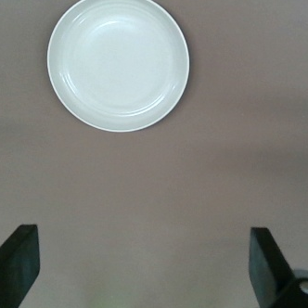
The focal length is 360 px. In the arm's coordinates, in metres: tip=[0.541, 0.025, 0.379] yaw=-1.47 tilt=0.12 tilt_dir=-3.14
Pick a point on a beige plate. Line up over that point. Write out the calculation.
Beige plate: at (118, 61)
Where the gripper would land: (163, 84)
Offset right in the image ≈ -0.066 m
Offset up in the image ≈ 0.035 m
Image right, in the arm's axes = (cos(yaw), sin(yaw)) = (cos(-1.47), sin(-1.47)) = (0.101, -0.995)
Image up, in the arm's axes = (-sin(yaw), cos(yaw)) = (0.995, 0.101)
Move = offset right × image right + offset up × image up = -0.066 × (0.101, -0.995) + 0.035 × (0.995, 0.101) = (0.028, 0.069) m
Target = tip + move = (0.541, 0.025) + (0.028, 0.069) = (0.569, 0.094) m
Distance to move = √(0.028² + 0.069²) = 0.074 m
Lined up already (within 0.02 m)? 0.074 ≥ 0.02, so no
